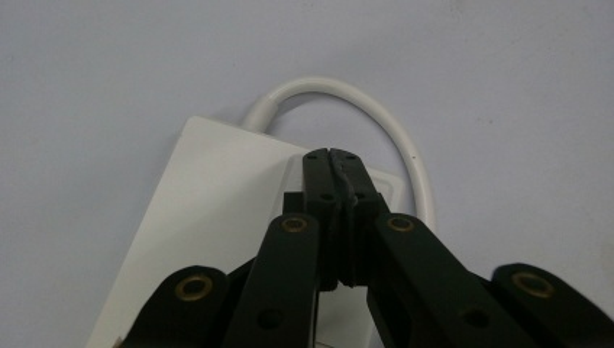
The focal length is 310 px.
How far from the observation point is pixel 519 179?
13.7cm

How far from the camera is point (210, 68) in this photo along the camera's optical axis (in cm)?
15.1

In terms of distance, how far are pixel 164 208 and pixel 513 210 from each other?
0.460ft

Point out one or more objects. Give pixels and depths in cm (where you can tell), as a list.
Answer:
- power strip (210,210): 10.9 cm
- cable (348,90)

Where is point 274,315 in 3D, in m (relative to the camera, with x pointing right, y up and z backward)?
(-0.005, -0.023, -0.052)

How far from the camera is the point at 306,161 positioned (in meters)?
0.10

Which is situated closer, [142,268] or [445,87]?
[142,268]

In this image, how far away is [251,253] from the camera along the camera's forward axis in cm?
10.5

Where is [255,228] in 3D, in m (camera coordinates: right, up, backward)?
(-0.017, -0.019, -0.107)

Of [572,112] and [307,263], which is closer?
[307,263]

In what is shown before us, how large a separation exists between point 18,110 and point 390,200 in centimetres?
17.1

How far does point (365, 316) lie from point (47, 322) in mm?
123

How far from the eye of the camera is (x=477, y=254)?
0.421 ft

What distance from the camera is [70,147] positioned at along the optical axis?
14.1cm

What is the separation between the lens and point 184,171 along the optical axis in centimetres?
11.3

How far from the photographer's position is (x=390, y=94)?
146 millimetres

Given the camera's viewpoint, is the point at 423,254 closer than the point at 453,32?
Yes

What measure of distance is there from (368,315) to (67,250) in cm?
12.4
